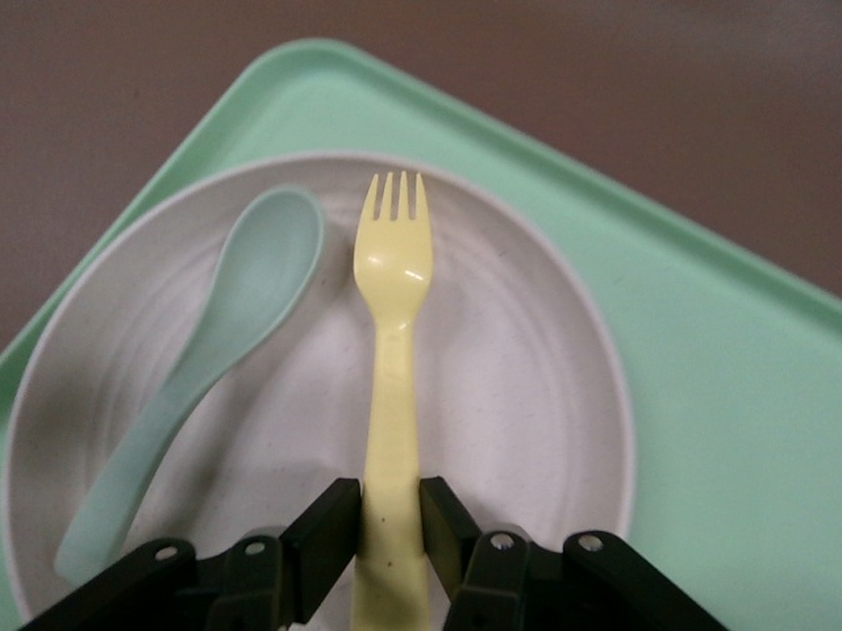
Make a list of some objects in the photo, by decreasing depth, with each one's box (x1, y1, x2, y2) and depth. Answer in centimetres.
green tray: [0, 41, 842, 631]; 19.0 cm
light green spoon: [54, 188, 325, 585]; 18.3 cm
white plate: [3, 154, 634, 617]; 18.0 cm

